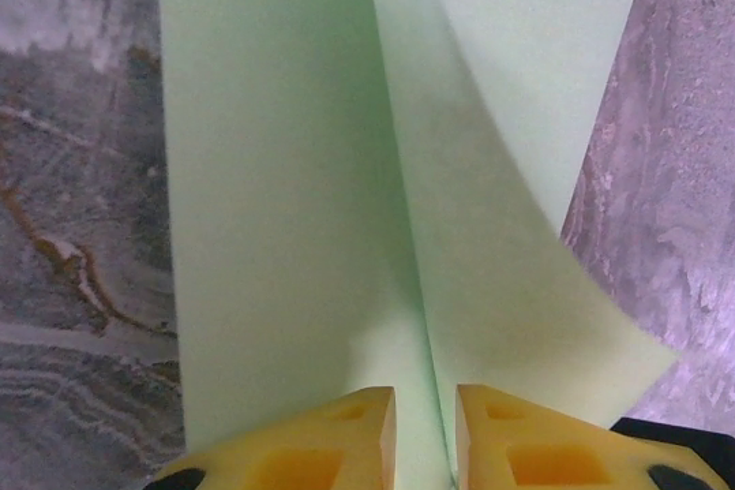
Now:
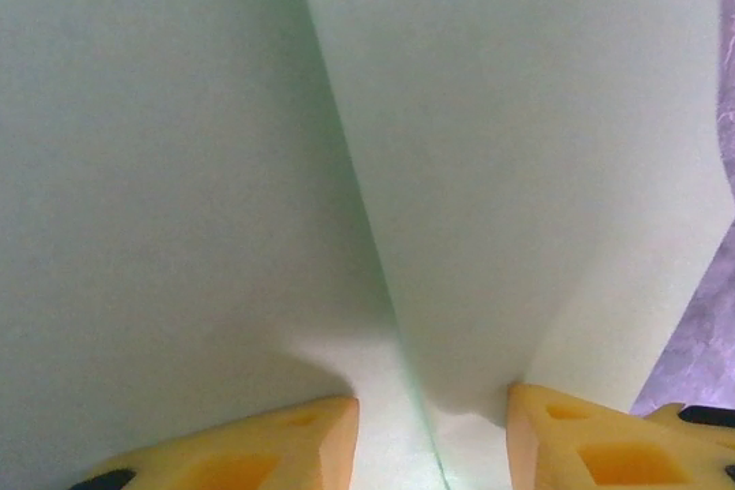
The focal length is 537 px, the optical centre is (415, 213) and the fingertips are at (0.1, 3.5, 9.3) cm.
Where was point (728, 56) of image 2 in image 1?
[664, 84]
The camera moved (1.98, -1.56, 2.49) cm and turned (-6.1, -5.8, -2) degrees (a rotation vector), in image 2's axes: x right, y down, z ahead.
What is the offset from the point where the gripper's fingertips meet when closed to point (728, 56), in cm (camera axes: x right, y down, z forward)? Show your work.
Match in image 1: (664, 84)
Lens distortion: small
Corrected for the turn = (664, 84) rotated by (6.1, 5.8, 2) degrees = (749, 23)
Disparity in y = 23 - 56 = -33 px
Pixels from centre = 23 - 213 = -190 px
Depth = (focal length * move down - pixels from centre * move ahead) / disparity = (537 * (-1.56) - (-190) * 2.49) / (-33) = (-837.72 - (-473.1)) / (-33) = -364.62 / (-33) = 11.0 cm
Right of the camera = (x - centre x) * depth / focal length = (728 - 415) * 11.0 / 537 = 6.4 cm
Down from the camera = (y - centre y) * depth / focal length = (56 - 213) * 11.0 / 537 = -3.2 cm
From the fingertips = (right, down, depth) - fingertips = (6.4, -3.2, 11.0) - (0.1, 3.5, 9.3) = (6.3, -6.7, 1.7) cm
Between the fingers? no
